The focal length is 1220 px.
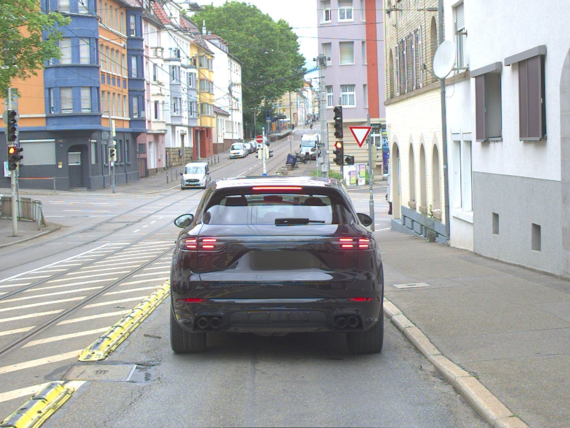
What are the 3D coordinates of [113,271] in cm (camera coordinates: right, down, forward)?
(-372, 124, 2644)

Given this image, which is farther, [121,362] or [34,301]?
[34,301]

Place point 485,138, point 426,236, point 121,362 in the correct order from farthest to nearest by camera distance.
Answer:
point 426,236 > point 485,138 > point 121,362

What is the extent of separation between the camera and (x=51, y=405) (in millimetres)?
8614

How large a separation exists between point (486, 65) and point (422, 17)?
12094 mm

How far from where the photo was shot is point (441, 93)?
31160 mm

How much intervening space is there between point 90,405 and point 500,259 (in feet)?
48.6

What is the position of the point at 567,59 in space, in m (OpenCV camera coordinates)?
(4.00, -2.16, 17.24)

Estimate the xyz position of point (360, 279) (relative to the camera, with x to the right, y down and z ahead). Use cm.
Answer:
(65, 56, 1053)

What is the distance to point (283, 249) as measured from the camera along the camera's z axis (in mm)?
10412

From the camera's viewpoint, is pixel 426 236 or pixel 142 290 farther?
pixel 426 236

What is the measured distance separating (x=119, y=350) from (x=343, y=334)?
2.46 m

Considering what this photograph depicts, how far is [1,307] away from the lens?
17.9m

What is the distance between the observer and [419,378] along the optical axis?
1024cm

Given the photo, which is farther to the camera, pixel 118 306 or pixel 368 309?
pixel 118 306

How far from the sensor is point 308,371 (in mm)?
10776

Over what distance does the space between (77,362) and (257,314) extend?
209 centimetres

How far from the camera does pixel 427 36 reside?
113 ft

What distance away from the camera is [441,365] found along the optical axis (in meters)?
11.0

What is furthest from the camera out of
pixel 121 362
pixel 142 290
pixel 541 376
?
pixel 142 290

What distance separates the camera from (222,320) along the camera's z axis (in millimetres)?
10485

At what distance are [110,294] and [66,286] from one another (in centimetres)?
251

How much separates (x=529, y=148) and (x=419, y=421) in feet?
40.2
